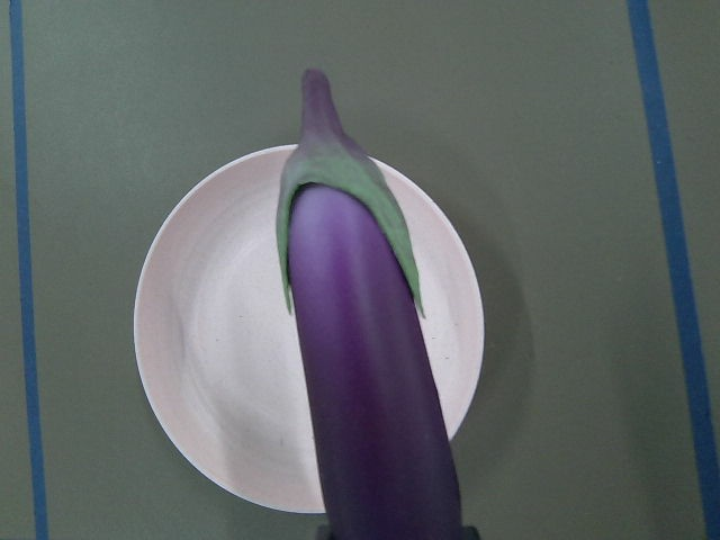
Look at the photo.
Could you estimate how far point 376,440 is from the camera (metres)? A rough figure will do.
Roughly 0.13 m from the viewpoint.
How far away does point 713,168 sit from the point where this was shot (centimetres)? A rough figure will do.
Approximately 27 cm.
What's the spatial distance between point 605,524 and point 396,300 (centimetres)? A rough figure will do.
My estimate is 22 cm.
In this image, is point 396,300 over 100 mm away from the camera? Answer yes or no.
Yes.
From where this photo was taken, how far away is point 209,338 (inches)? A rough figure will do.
Point 209,338 sits about 13 in away.
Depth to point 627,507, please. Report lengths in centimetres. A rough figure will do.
About 27 cm.
